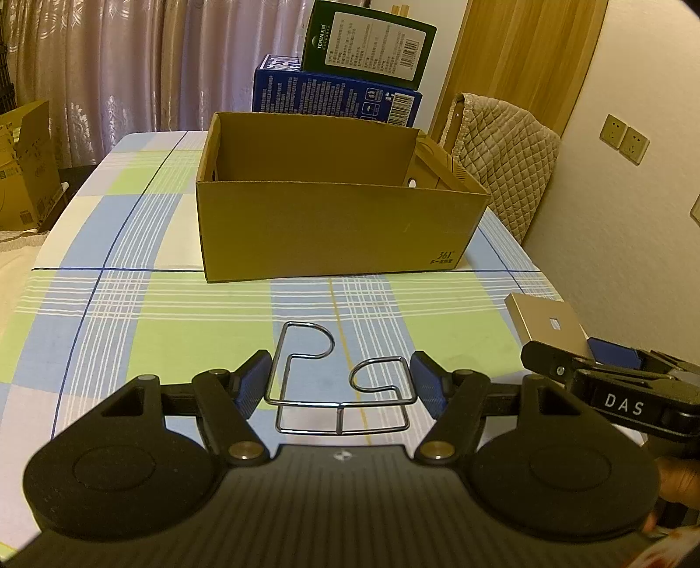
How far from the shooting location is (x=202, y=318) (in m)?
0.316

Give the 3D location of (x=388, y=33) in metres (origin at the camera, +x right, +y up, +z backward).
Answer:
(0.072, 0.385, -0.405)

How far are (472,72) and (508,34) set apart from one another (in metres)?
0.164

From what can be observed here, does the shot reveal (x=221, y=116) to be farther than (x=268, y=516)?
Yes

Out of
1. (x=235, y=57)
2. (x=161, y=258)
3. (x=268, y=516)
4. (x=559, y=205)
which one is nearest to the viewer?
(x=268, y=516)

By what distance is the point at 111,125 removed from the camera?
3.872 ft

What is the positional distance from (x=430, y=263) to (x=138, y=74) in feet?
5.019

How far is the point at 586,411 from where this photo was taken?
0.062 m

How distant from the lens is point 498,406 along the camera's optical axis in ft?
0.283

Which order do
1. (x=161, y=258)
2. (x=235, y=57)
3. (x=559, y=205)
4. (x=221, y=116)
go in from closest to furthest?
(x=161, y=258) < (x=221, y=116) < (x=559, y=205) < (x=235, y=57)

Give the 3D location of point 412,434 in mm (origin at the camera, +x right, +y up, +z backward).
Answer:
(63, -142, -267)

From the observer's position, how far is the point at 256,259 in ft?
1.135

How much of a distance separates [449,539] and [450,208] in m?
0.365

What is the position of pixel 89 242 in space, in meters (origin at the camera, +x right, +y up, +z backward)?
(-0.349, 0.048, -0.349)

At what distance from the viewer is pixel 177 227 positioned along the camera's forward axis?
40.8 centimetres

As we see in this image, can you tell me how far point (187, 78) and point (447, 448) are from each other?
1591mm

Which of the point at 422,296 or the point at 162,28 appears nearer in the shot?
the point at 422,296

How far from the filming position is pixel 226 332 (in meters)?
0.311

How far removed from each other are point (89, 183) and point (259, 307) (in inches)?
16.81

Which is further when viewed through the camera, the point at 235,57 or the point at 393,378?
the point at 235,57

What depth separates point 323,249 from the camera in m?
0.360

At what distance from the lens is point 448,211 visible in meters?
0.365

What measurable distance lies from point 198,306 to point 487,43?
850 millimetres
